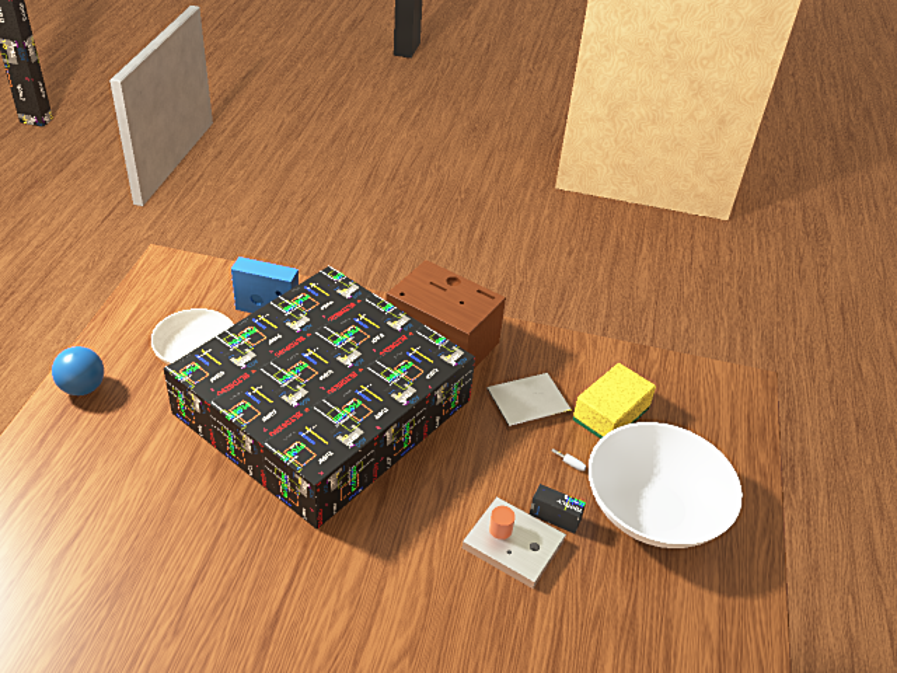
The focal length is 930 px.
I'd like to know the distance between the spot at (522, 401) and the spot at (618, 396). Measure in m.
0.114
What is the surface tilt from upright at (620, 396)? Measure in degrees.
90
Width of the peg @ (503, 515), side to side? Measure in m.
0.025
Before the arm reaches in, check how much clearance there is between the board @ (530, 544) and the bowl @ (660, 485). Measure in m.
0.046
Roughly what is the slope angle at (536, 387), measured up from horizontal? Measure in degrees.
0
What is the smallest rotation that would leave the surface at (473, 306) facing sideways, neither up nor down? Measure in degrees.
90
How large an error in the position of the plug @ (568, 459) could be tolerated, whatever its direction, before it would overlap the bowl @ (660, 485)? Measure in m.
0.024
